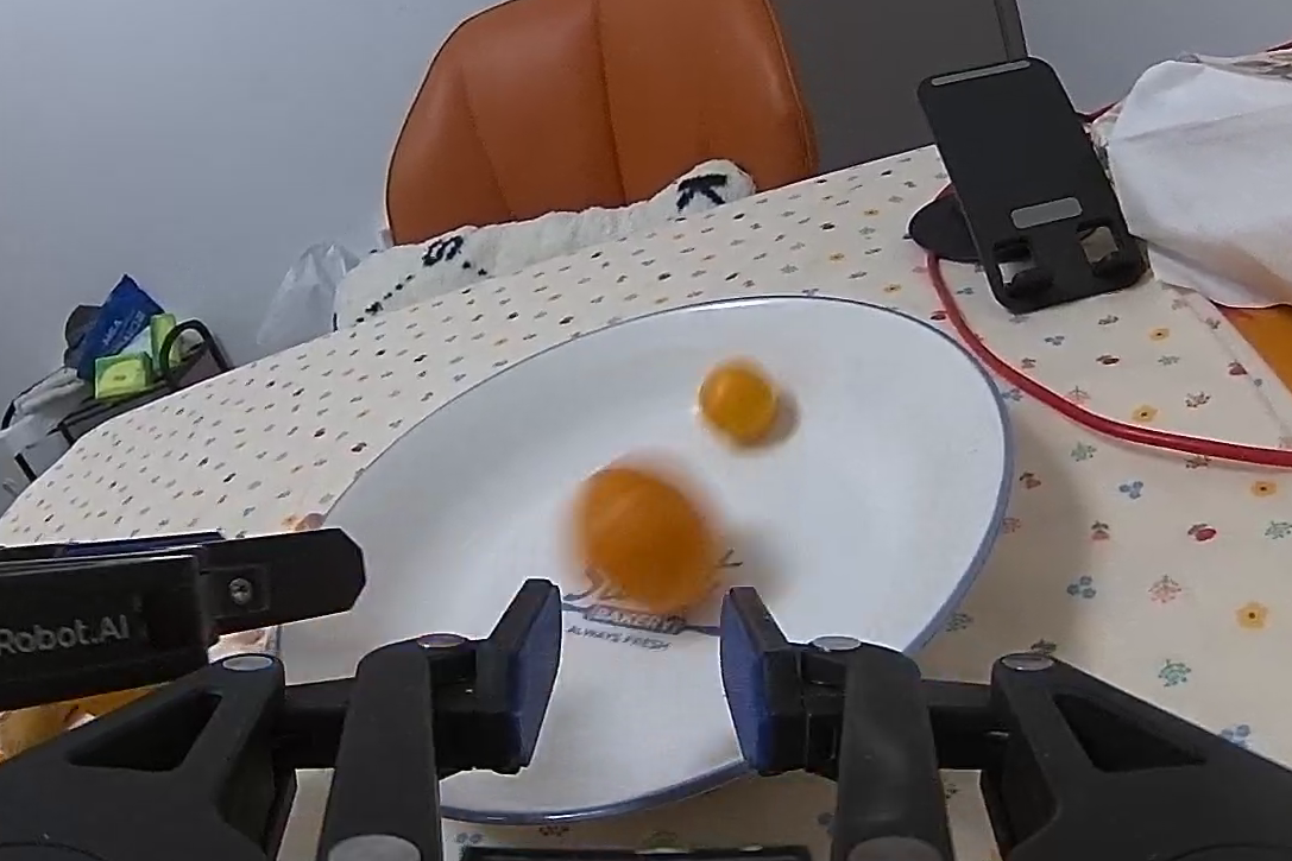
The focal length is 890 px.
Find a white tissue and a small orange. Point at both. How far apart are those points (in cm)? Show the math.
White tissue: at (1261, 194), depth ≈ 23.5 cm
Small orange: at (641, 531), depth ≈ 21.4 cm
Offset across the image ≈ 22.7 cm
Depth offset = 23.5 − 21.4 = 2.1 cm
Distance = √(offset across the image² + depth offset²) = √(22.7² + 2.1²) = 22.8 cm
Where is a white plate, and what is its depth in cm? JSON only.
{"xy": [864, 520], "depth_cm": 23.4}
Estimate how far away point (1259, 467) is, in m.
0.198
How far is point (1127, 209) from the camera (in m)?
0.300
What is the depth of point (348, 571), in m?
0.174
